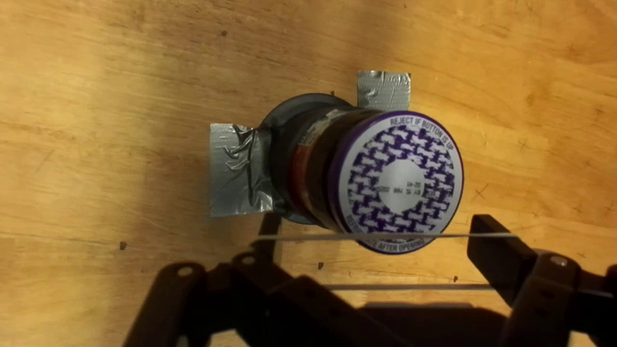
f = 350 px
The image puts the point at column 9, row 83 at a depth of 22.3 cm.
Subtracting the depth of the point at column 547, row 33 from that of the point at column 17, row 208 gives -9.6 cm.
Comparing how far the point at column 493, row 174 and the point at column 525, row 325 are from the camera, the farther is the point at column 493, row 174.
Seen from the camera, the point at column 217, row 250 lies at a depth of 27.0 cm.
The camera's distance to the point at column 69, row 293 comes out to 24.6 cm.
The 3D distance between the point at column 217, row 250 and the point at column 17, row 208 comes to 13.2 cm.
